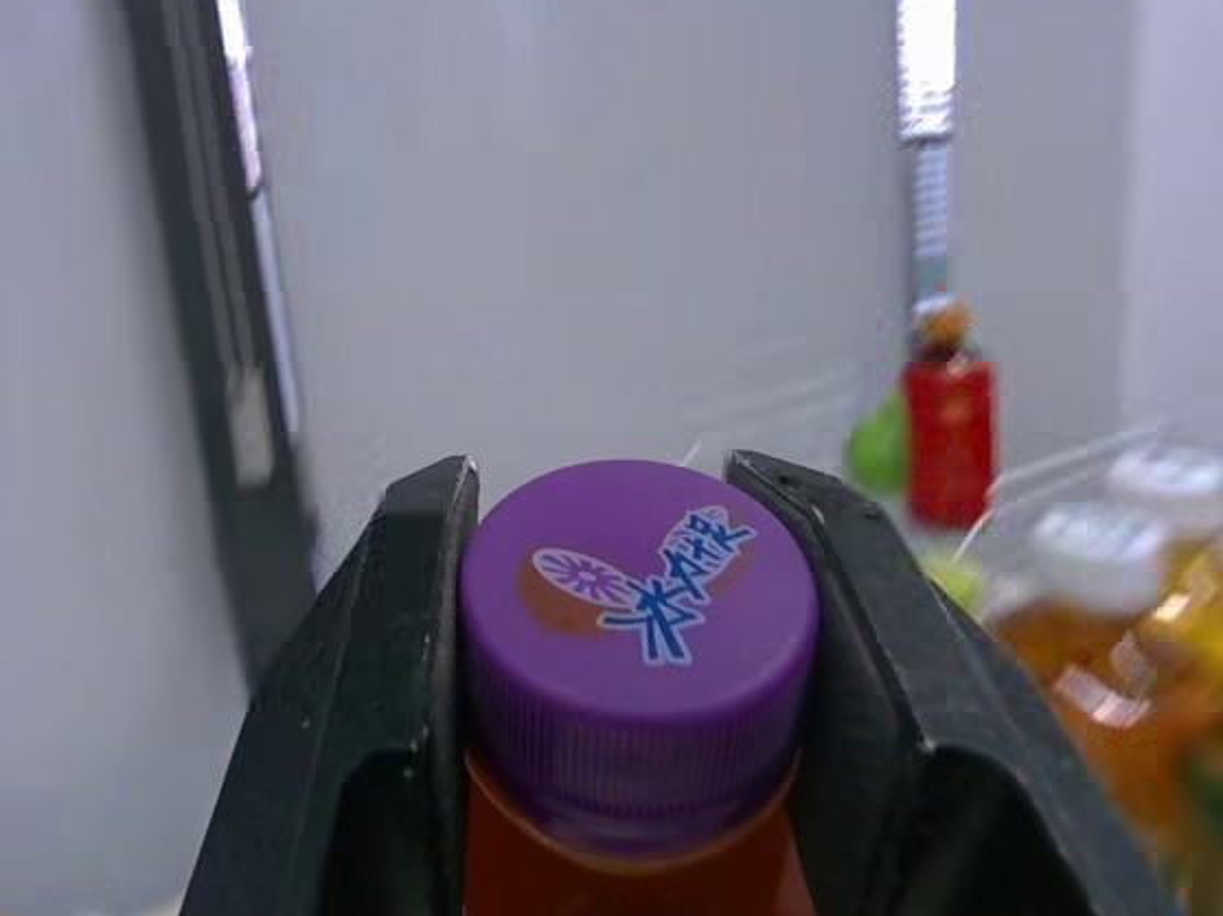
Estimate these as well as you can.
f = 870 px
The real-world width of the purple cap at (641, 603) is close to 2.7 cm.
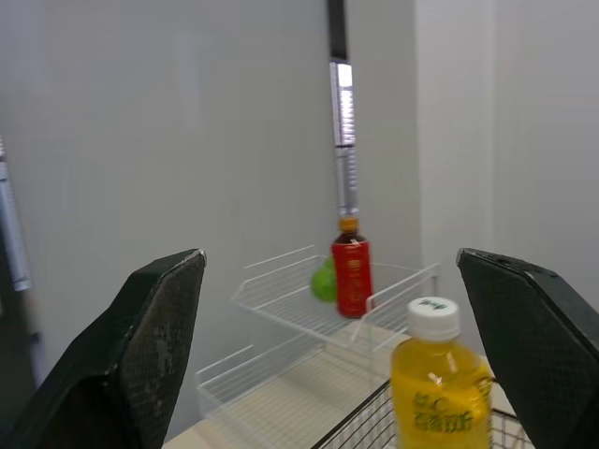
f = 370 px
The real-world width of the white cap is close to 2.9 cm.
